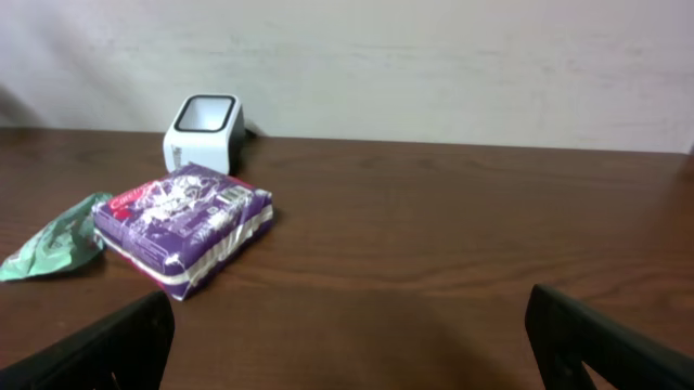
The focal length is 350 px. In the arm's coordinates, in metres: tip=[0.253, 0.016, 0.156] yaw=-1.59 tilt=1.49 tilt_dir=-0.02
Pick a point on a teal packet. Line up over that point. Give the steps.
Teal packet: pixel (61, 248)
Going straight down, the gripper lands: below the image
Error right in the image ≈ -0.245 m
Error up in the image ≈ 0.171 m
Image right, in the arm's axes = (cos(yaw), sin(yaw)) = (cos(-1.59), sin(-1.59)) = (-0.019, -1.000)
Image up, in the arm's axes = (-sin(yaw), cos(yaw)) = (1.000, -0.019)
Move = error right × image right + error up × image up = -0.245 × (-0.019, -1.000) + 0.171 × (1.000, -0.019) = (0.176, 0.242) m
Target = tip + move = (0.253, 0.016) + (0.176, 0.242) = (0.429, 0.258) m
Distance to move = √(0.176² + 0.242²) = 0.299 m
Lined up before moving (within 0.02 m)? 0.299 ≥ 0.02, so no
